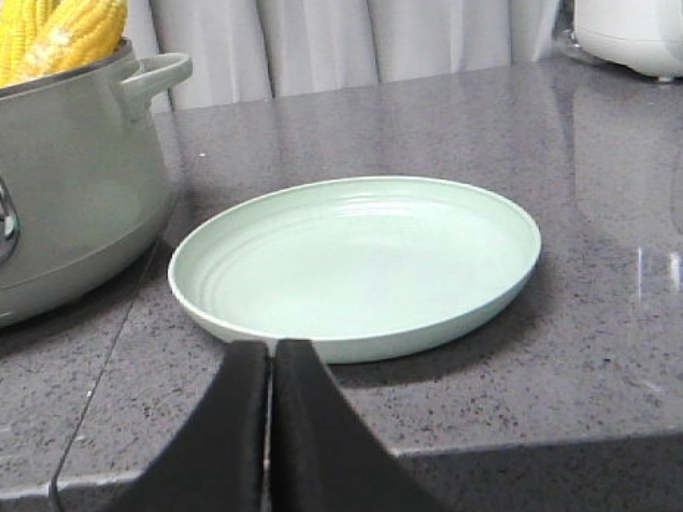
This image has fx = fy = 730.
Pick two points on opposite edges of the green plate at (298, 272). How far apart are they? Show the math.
Real size ≈ 18.4 cm
Edges: (168, 280), (537, 260)
Size in pixels = sqrt((537 - 168)^2 + (280 - 260)^2) = 370 px
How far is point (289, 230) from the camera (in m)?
0.464
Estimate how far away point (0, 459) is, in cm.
31.6
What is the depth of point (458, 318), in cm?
31.4
